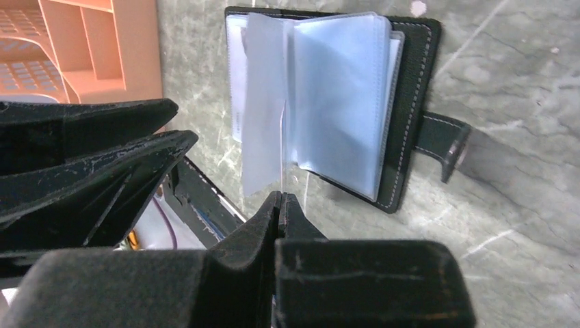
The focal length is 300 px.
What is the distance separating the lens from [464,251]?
0.15 meters

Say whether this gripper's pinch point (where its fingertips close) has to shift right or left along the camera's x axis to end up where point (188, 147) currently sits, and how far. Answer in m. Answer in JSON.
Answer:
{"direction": "left", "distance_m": 0.057}

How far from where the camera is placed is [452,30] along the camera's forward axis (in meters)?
0.13

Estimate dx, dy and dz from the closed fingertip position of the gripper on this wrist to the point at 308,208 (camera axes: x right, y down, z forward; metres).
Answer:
(0.016, 0.018, 0.085)

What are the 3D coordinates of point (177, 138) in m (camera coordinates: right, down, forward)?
(-0.064, -0.013, 0.162)

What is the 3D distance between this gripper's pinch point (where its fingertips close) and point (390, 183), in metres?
0.06

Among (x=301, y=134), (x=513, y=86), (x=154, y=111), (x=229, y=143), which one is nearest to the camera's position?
(x=513, y=86)

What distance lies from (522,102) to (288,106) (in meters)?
0.12

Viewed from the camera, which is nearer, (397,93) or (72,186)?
(72,186)

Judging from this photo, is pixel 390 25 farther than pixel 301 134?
No

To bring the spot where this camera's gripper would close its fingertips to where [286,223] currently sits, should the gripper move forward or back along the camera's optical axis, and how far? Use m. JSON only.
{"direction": "back", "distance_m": 0.048}

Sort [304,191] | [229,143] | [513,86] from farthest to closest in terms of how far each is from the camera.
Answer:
[229,143], [304,191], [513,86]

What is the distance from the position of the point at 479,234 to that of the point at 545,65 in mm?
80

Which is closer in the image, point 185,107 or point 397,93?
point 397,93

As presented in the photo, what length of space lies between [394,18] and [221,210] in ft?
0.92

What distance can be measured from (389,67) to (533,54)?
0.182ft

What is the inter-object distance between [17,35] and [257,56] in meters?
0.42

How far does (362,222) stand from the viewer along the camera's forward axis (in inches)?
7.81

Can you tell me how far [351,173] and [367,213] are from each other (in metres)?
0.03

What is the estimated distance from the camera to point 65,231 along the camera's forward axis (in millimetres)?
143

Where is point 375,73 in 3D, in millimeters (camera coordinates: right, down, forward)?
(40, -45, 148)

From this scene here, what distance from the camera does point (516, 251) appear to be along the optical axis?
0.14m

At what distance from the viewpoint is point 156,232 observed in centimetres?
57.5

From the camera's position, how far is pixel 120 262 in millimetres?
33

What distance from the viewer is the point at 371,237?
197 mm

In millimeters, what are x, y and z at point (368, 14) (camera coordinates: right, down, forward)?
(35, -71, 141)

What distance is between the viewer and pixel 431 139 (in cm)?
14.7
